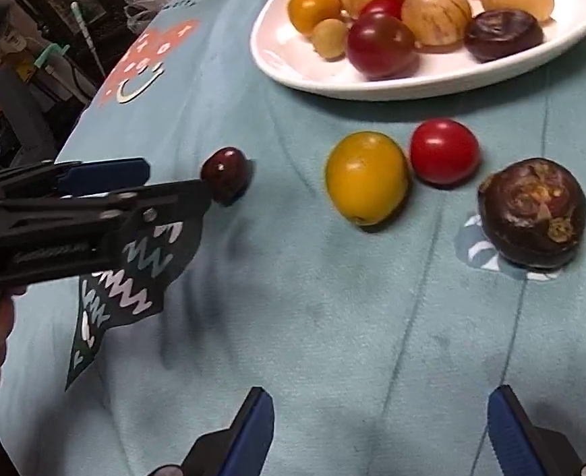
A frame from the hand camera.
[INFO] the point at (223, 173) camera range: 9.3 inches.
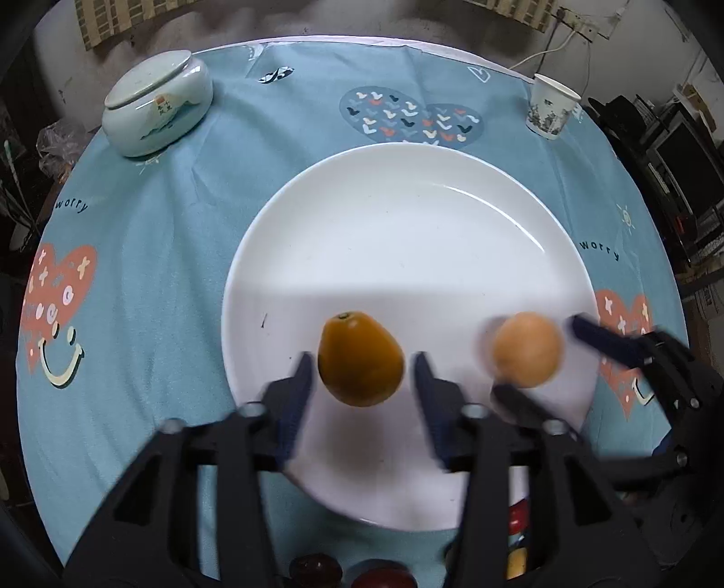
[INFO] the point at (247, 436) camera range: 2.5 inches.
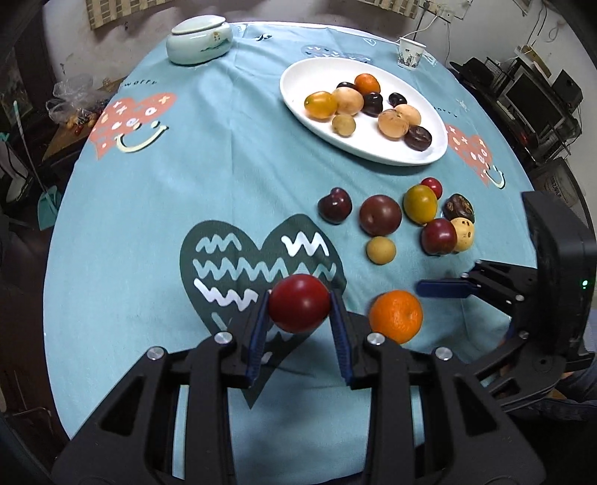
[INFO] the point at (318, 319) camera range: 4.4 inches.
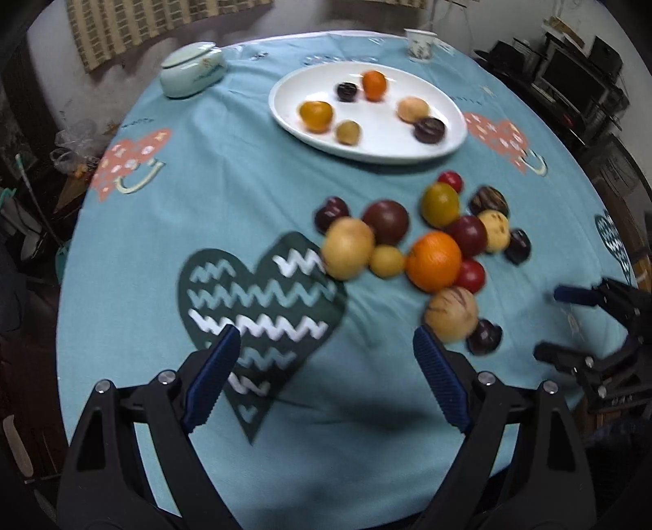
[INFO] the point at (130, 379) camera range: 5.8 inches.
